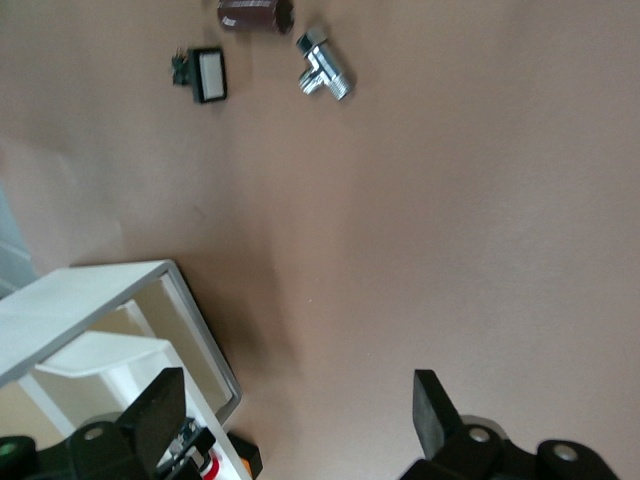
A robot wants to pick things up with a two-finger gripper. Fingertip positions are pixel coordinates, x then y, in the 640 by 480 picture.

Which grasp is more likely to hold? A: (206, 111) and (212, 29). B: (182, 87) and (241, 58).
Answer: A

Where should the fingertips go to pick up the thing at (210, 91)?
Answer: [[202, 25], [223, 118]]

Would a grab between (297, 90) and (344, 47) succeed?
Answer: Yes

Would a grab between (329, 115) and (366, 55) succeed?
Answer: Yes

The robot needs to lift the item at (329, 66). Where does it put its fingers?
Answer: [[296, 89], [347, 50]]

